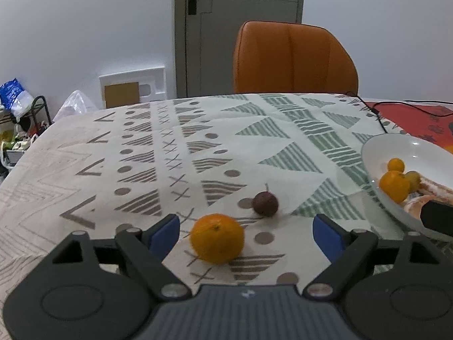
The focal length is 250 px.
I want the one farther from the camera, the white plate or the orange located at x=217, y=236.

The white plate.

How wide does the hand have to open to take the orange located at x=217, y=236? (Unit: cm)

4.3 cm.

